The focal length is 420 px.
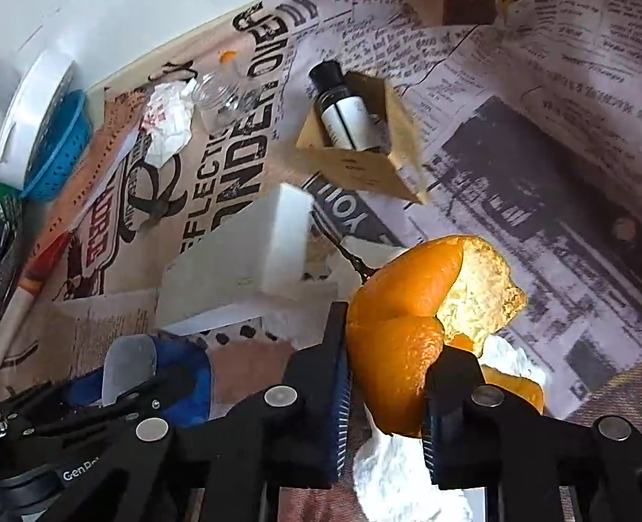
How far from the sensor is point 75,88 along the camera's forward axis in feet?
1.57

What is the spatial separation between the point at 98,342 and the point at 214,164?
181mm

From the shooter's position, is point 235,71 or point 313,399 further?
point 235,71

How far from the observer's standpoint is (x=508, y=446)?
62 millimetres

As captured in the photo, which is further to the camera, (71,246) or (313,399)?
(71,246)

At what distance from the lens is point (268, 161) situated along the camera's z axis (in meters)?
0.30

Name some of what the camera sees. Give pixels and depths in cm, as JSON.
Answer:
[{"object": "crumpled white tissue", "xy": [407, 497], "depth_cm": 15.6}]

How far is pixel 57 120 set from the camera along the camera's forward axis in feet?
1.47

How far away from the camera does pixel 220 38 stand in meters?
0.39

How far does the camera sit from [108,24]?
390 mm

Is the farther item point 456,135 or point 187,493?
point 456,135

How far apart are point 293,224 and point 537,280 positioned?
119 mm

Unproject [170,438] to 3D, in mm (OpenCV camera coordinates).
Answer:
(-30, 34, 71)

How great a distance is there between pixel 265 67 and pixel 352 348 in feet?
1.08

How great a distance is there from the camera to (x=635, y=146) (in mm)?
140

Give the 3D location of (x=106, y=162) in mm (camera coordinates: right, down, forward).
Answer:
(-248, -103, 420)

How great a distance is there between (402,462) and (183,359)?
0.13m

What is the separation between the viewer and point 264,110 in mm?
330
